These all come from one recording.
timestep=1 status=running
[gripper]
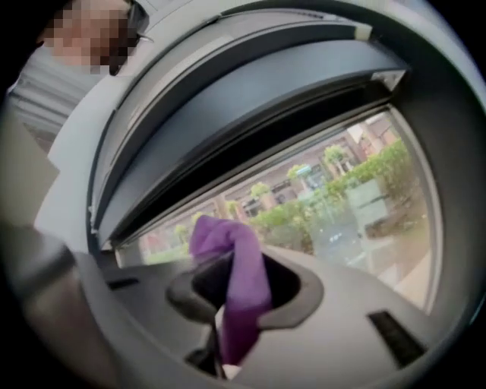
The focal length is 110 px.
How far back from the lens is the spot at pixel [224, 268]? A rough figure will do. Approx. 3 in.
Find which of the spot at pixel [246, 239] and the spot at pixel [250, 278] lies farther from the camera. The spot at pixel [246, 239].
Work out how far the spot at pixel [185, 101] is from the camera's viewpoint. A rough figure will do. Approx. 4 in.
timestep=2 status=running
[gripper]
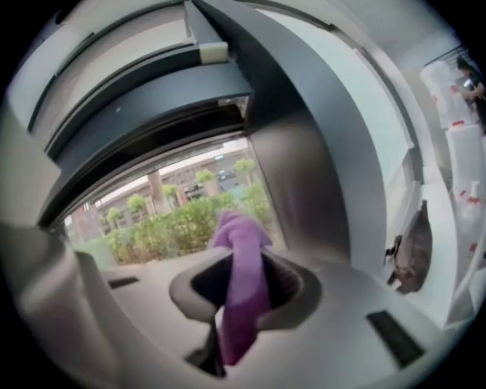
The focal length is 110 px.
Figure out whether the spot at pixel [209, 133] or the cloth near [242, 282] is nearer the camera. The cloth near [242, 282].
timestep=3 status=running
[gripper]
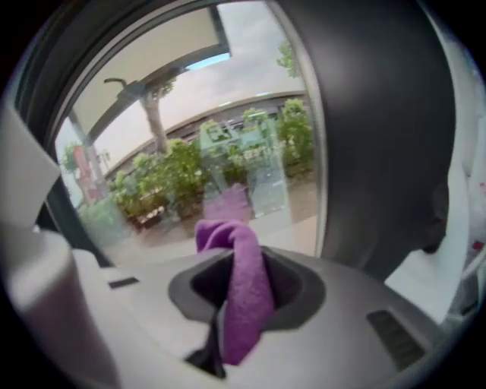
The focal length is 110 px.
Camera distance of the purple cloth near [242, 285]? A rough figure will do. Approx. 3 in.
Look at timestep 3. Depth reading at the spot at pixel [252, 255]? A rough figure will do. Approx. 4 in.
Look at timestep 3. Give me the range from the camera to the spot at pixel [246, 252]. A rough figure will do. Approx. 4 in.
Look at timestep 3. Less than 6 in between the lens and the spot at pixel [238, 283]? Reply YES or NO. YES.
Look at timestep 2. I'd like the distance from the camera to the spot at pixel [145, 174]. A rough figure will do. Approx. 6 in.
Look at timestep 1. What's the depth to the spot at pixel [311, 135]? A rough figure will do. Approx. 4 in.
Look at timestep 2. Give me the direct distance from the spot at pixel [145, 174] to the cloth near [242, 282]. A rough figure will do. Approx. 8 in.
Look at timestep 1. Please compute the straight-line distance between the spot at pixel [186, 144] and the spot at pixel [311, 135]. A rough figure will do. Approx. 5 in.
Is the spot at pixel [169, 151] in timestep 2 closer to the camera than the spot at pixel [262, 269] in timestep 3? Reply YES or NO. NO.
